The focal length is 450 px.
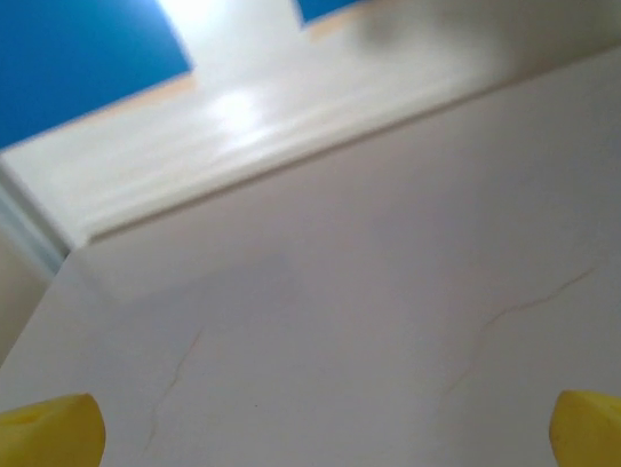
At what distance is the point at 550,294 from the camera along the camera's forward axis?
256 millimetres

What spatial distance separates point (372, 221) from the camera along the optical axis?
1.240 ft

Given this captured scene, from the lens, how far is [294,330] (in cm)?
30.8

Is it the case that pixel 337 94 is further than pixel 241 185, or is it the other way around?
pixel 241 185

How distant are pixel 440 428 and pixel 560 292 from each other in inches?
4.25

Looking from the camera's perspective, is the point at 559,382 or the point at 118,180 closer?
the point at 559,382

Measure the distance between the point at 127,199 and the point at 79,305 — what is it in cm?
16.4

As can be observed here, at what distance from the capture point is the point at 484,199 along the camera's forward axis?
0.35 m

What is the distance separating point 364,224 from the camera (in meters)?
0.38

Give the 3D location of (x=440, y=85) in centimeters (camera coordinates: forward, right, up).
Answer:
(51.2, 14.8, 16.8)

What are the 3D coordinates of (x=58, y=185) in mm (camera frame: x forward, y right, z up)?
(548, -305, 57)

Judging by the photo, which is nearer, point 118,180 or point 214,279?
point 214,279

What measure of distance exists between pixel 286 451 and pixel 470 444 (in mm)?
95

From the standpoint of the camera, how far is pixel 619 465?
0.07m

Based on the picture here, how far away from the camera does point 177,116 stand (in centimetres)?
51.3

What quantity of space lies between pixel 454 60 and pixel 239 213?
290mm

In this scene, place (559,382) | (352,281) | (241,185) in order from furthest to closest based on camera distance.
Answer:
1. (241,185)
2. (352,281)
3. (559,382)

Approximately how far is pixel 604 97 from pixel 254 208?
345mm

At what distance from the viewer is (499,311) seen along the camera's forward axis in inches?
10.23

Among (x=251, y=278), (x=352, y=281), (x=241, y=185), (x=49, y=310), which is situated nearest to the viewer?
(x=352, y=281)

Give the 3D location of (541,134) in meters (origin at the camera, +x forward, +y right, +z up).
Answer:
(0.392, 0.202, 0.087)

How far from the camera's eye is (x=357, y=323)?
292 millimetres

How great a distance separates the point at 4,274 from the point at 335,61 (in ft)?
1.46
